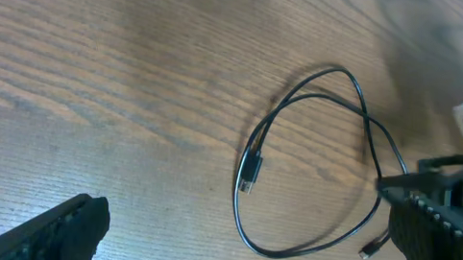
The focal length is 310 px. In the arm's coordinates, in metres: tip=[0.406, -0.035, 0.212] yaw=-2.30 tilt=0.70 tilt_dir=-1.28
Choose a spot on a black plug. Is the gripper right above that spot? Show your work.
Black plug: at (253, 163)
Where the gripper would land: (156, 163)
Gap right in the picture ≈ 0.098 m
Gap up in the picture ≈ -0.001 m
Picture right, in the arm's axes = (cos(yaw), sin(yaw)) = (cos(-2.30), sin(-2.30)) = (-0.666, -0.746)
Picture up, in the arm's axes = (-sin(yaw), cos(yaw)) = (0.746, -0.666)
Move = gap right * picture right + gap up * picture up = 0.098 * (-0.666, -0.746) + (-0.001) * (0.746, -0.666) = (-0.066, -0.072) m
Goal = tip + move = (0.406, -0.035) + (-0.066, -0.072) = (0.340, -0.107) m
Distance to move = sqrt((-0.066)^2 + (-0.072)^2) = 0.098 m
Lined up (within 0.02 m)? 0.098 >= 0.02, so no
